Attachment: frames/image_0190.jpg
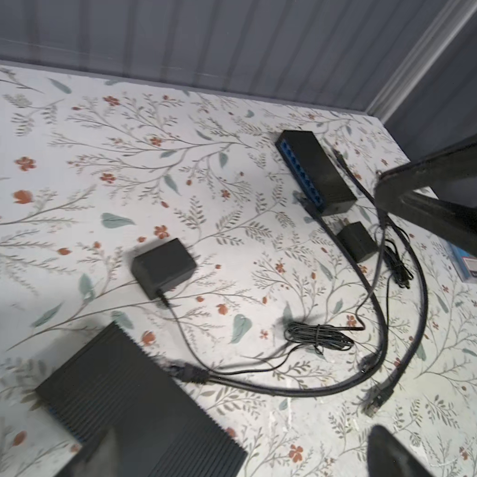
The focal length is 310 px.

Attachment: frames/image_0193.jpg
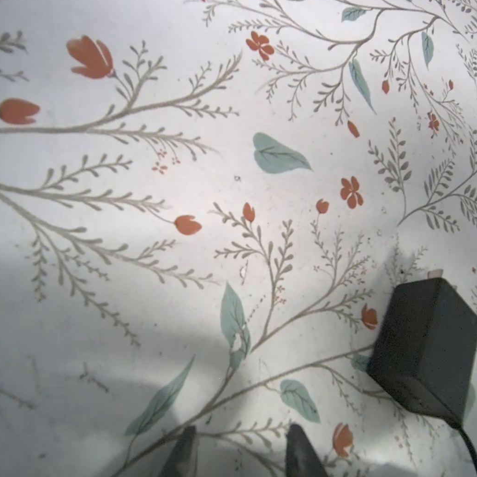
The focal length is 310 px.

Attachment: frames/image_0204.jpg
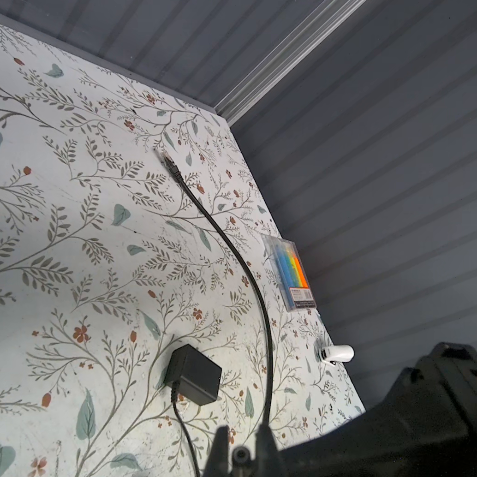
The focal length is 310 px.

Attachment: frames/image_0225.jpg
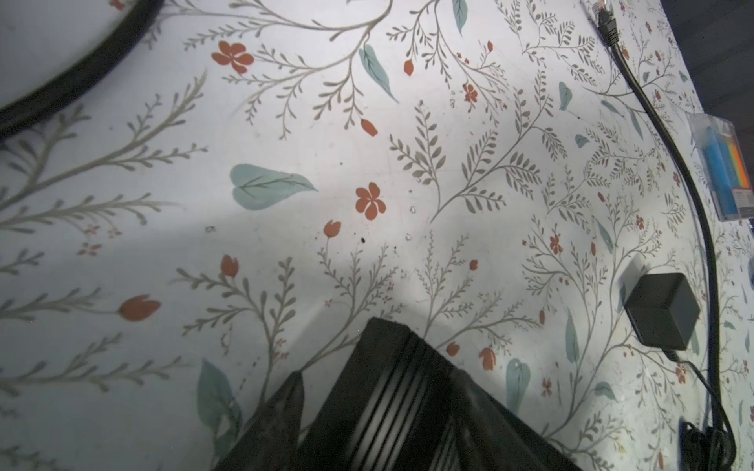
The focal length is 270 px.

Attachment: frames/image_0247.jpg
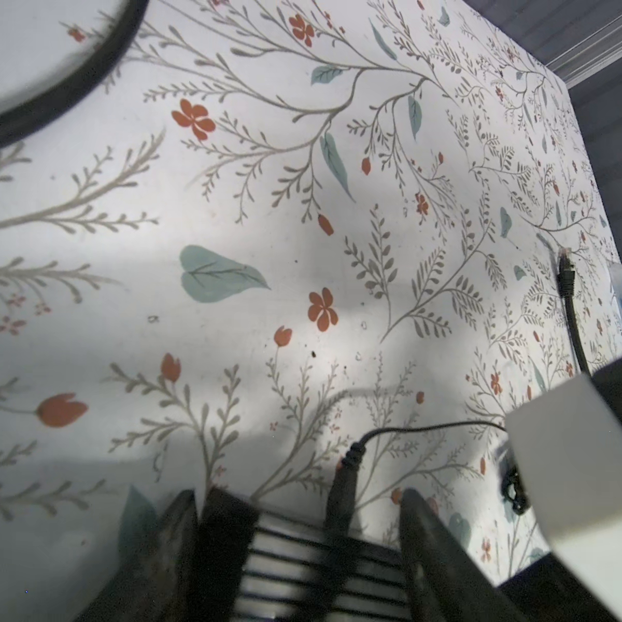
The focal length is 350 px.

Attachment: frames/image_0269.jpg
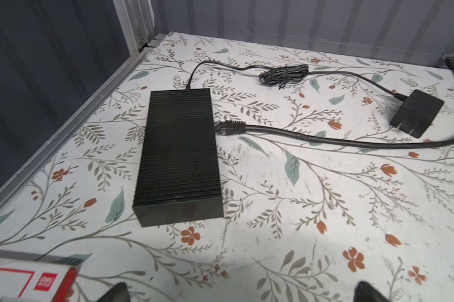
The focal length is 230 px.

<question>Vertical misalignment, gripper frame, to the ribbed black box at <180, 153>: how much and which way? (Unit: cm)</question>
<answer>0.9 up</answer>
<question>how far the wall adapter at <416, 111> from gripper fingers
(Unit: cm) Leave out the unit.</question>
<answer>27.0</answer>
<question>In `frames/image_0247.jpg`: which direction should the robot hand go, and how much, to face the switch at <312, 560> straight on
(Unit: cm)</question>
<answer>0.4 right / 1.2 down</answer>
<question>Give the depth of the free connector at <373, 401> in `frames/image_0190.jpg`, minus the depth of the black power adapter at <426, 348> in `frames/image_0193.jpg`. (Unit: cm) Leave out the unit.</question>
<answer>19.8</answer>
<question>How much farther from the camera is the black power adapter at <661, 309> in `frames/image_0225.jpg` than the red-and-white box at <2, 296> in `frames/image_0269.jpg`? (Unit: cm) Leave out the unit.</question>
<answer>5.0</answer>
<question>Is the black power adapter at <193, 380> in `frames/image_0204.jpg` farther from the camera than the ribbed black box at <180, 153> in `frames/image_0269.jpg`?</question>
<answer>Yep.</answer>
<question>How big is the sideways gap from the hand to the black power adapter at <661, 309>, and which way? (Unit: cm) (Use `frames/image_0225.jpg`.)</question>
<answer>20.8 right</answer>
